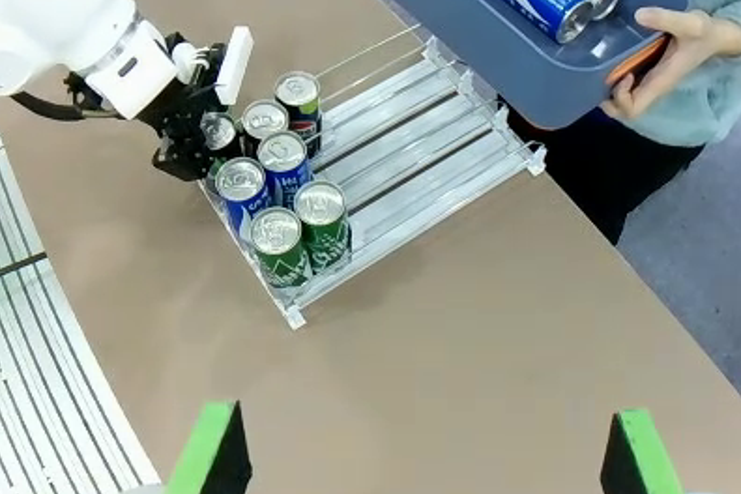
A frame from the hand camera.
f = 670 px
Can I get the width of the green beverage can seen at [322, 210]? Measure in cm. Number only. 4.7
